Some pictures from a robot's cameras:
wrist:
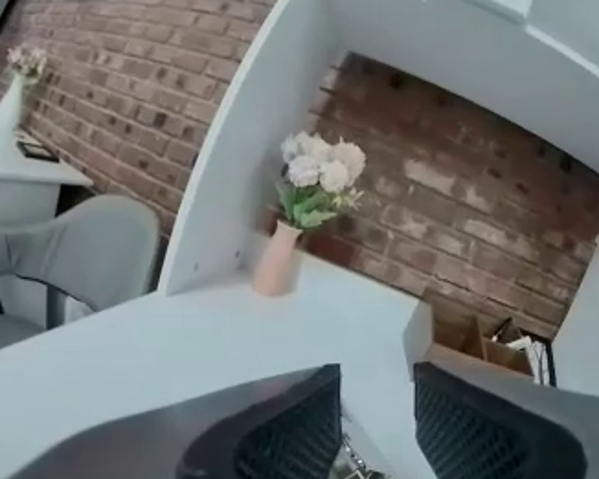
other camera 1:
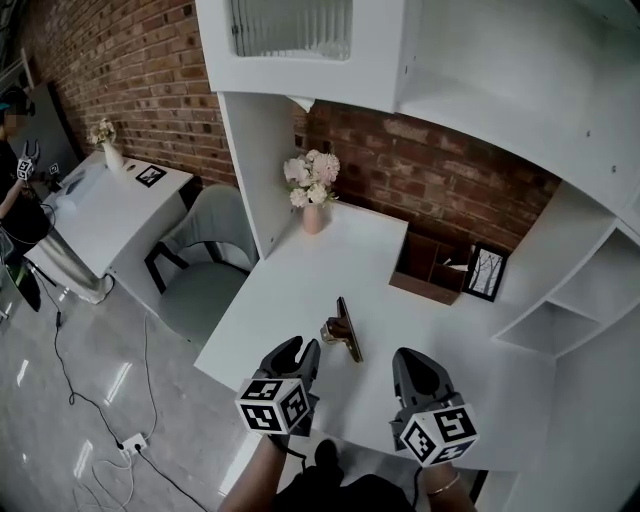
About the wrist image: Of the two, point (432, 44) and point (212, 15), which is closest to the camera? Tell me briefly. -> Closer: point (432, 44)
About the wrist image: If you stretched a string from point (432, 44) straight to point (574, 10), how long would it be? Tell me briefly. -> Around 16.1 in.
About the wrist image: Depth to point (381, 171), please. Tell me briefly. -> About 22.6 in.
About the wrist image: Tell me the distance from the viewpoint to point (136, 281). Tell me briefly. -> Looks like 23.0 in.
